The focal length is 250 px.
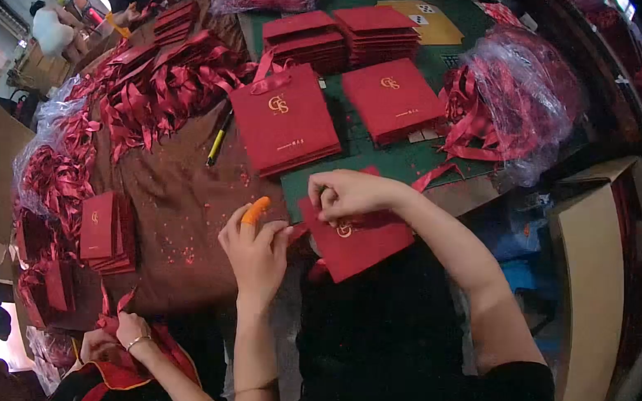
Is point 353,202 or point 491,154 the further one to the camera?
point 491,154

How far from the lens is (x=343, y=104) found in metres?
0.437

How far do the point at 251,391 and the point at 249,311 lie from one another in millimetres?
145

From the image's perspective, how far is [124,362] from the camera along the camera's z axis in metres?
0.320

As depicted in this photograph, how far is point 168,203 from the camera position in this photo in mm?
435

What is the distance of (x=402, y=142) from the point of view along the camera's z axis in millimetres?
417

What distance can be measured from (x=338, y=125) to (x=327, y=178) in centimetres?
12.6

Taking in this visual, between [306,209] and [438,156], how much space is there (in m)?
0.244

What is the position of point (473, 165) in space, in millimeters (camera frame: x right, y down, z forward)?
(276, -64, 392)

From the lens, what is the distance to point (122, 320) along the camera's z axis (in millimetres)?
324

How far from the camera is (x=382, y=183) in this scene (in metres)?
0.326

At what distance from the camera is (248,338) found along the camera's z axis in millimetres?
318

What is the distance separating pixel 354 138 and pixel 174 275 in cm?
41.7

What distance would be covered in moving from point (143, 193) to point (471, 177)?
0.645 metres

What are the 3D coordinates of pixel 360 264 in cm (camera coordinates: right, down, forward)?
(6.0, 9.5, 36.9)

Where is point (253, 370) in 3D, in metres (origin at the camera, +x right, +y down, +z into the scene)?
(-0.100, 0.265, 0.319)

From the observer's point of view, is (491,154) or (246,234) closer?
(246,234)

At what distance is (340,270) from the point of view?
366 mm

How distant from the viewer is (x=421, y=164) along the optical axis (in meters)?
0.403

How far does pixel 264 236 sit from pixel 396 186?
7.26 inches
